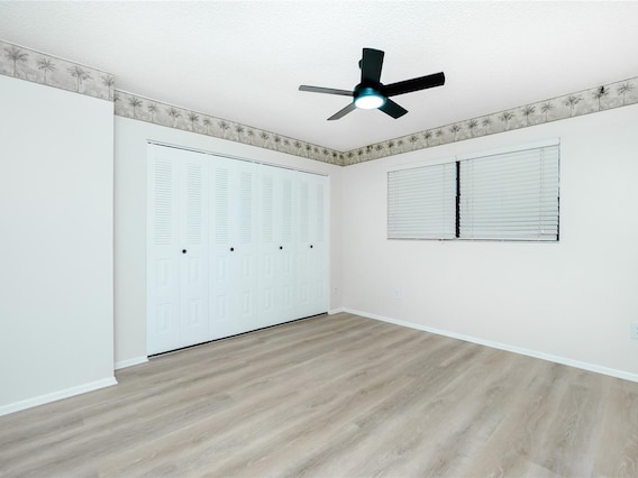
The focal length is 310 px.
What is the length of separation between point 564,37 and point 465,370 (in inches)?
108

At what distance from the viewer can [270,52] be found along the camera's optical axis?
2.33m

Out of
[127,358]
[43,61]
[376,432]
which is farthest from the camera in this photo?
[127,358]

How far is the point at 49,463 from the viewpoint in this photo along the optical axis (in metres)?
1.75

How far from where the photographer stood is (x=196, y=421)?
7.01ft

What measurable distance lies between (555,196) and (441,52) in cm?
191

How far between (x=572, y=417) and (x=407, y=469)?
4.44ft

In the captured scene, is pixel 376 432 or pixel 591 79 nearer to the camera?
pixel 376 432

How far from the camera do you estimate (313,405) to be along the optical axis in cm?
233

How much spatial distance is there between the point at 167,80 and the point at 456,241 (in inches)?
139

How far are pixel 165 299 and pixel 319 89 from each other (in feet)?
8.54

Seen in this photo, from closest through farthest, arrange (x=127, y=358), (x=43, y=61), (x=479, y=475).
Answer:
(x=479, y=475) → (x=43, y=61) → (x=127, y=358)

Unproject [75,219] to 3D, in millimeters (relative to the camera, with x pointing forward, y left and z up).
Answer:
(2531, 1934, 156)

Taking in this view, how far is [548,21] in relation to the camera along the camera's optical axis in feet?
6.45

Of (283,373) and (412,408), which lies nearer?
(412,408)

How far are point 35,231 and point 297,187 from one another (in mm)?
2924

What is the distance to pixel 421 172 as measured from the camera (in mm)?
4167

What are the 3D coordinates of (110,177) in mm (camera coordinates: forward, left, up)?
(2687, 1761, 518)

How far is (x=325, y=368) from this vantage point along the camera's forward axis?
2.96 metres

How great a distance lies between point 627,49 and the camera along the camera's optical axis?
2.26 metres

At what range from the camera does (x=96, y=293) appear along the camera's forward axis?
263 centimetres

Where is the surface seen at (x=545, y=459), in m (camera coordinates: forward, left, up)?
(1.75, -1.27, -1.24)

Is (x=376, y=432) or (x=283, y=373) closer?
(x=376, y=432)
